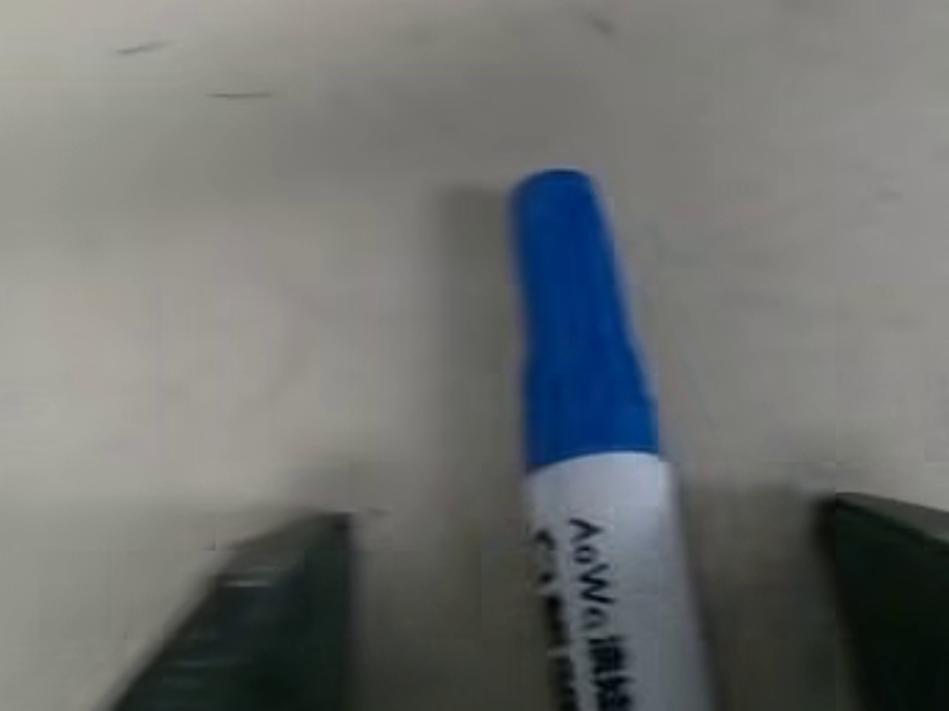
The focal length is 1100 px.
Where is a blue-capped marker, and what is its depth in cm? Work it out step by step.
Location: (599, 557)
Opposite edges: (550, 636), (698, 619)
Span in the image = √((698 - 550)² + (636 - 619)²) = 149 px
Actual span ≈ 1.3 cm
Depth = focal length · actual span / span in the image = 1100 · 1.3 / 149 = 9.6 cm
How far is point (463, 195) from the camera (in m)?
0.124
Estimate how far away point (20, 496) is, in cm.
11.4
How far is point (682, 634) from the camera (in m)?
0.096
